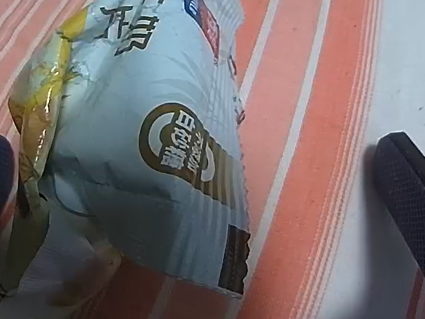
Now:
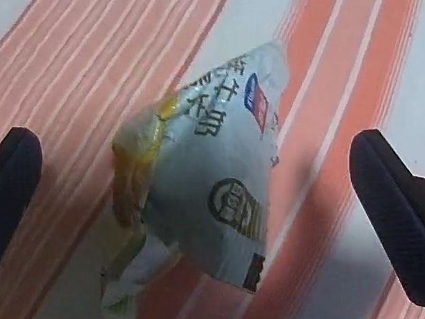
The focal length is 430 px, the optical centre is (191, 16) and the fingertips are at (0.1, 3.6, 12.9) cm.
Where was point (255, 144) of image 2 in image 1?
[207, 65]
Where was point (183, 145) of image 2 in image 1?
[101, 81]
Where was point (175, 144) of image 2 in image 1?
[91, 84]
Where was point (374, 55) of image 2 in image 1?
out of view
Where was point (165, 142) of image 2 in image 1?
[76, 81]
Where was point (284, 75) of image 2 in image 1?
[237, 10]
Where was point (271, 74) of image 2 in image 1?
out of view
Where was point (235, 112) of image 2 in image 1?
[172, 17]
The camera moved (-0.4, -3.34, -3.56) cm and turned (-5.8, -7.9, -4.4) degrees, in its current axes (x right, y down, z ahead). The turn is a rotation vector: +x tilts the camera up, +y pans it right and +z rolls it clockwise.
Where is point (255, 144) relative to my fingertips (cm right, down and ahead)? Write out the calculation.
Match in image 1: (207, 65)
Lens distortion: small
Without the rotation = (207, 65) rotated by (5.8, 7.9, 4.4) degrees = (265, 25)
Disparity in y = 25 - 144 = -119 px
Pixels from centre = 25 - 16 = 9 px
Depth = (focal length * move down - pixels from centre * move ahead) / disparity = (430 * (-3.34) - 9 * (-3.56)) / (-119) = (-1436.2 - (-32.04)) / (-119) = -1404.16 / (-119) = 11.8 cm
Right of the camera: about 1.8 cm
Down from the camera: about 3.7 cm
Offset = (right, down, depth) - fingertips = (1.8, 3.7, 11.8) - (0.1, 3.6, 12.9) = (1.7, 0.1, -1.1) cm
If I closed now, would that point be between the fingertips? yes
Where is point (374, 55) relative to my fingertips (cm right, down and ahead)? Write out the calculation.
Match in image 1: out of view, so can't triangulate
Estimated depth: about 16.6 cm
Right of the camera: about 7.6 cm
Down from the camera: about 1.6 cm
Offset = (right, down, depth) - fingertips = (7.6, 1.6, 16.6) - (0.1, 3.6, 12.9) = (7.5, -2.0, 3.7) cm
If I closed now, would that point be between the fingertips? no
